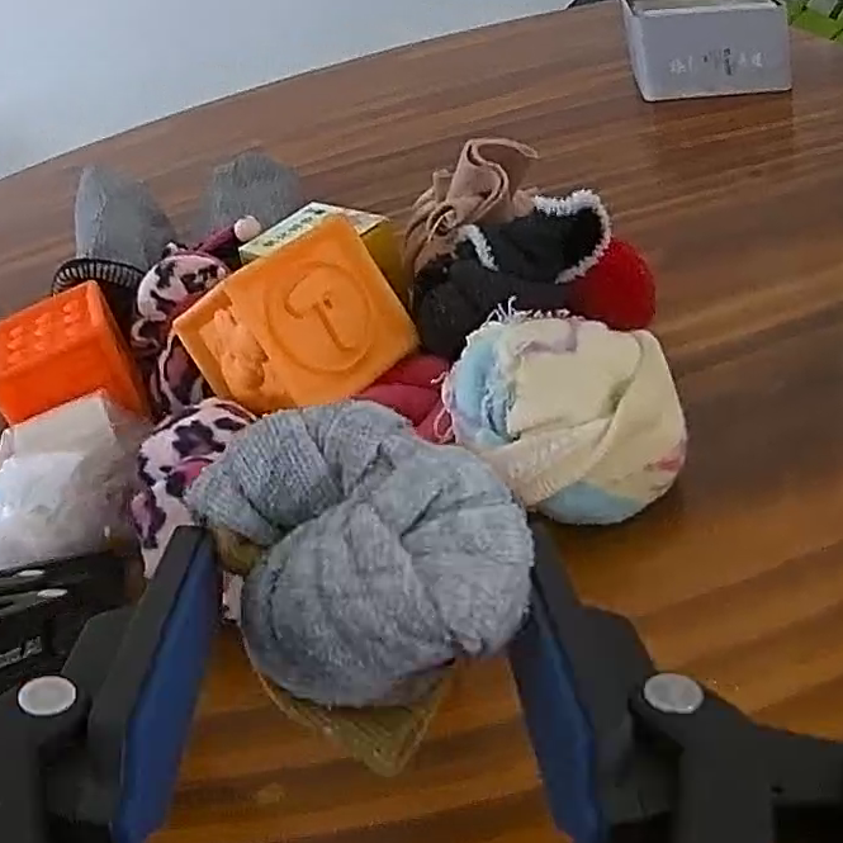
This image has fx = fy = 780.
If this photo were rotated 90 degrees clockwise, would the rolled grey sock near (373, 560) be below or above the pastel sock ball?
Above
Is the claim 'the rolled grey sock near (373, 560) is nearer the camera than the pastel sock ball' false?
No
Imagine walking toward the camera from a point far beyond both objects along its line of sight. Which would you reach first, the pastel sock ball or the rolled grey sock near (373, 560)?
The pastel sock ball
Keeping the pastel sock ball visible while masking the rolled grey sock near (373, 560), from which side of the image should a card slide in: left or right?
Left
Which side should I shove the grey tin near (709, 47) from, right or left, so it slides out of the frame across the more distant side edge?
Right
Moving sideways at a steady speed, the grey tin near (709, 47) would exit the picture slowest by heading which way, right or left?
Left
